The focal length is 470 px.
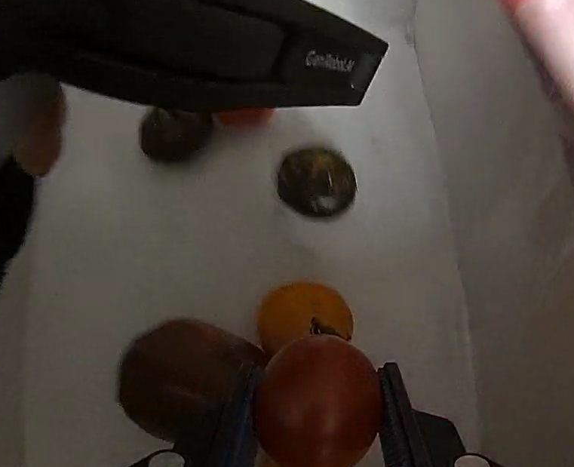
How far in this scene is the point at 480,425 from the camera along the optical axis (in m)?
0.20

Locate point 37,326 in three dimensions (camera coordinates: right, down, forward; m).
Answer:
(-0.140, 0.049, 0.228)

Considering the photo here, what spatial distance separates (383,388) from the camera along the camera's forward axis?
0.10 metres

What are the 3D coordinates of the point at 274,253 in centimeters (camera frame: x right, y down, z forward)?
(-0.6, 1.0, 23.7)

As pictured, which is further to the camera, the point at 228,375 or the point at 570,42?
the point at 228,375

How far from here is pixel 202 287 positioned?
0.761 feet

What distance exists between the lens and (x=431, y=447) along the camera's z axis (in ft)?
0.27

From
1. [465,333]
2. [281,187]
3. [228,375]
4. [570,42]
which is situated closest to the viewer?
[570,42]

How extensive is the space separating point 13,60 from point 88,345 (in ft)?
0.67

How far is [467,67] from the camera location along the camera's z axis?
0.20 m

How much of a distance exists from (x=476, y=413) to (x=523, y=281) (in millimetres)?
82

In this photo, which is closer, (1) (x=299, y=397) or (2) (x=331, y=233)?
(1) (x=299, y=397)

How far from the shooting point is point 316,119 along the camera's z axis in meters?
0.27

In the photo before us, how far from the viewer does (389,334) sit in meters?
0.22

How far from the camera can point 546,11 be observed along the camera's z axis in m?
0.08

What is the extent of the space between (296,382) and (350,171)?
0.16m

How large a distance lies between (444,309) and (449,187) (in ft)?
0.22

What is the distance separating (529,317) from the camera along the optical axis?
0.16 metres

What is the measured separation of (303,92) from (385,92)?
19.5 cm

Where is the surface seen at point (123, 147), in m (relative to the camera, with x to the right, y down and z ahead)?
(-0.099, -0.053, 0.266)

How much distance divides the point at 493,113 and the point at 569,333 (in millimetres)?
97

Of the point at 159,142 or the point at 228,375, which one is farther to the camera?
the point at 159,142

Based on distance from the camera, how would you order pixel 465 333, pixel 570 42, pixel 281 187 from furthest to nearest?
pixel 281 187 → pixel 465 333 → pixel 570 42
